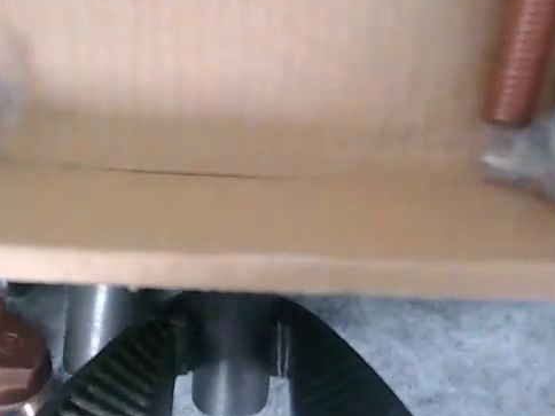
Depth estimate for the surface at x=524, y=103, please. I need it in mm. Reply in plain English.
Somewhere near 96mm.
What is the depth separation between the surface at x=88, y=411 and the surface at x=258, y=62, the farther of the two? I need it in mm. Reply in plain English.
Around 21mm, I think.
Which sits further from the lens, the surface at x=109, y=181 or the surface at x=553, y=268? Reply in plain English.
The surface at x=109, y=181, by depth.
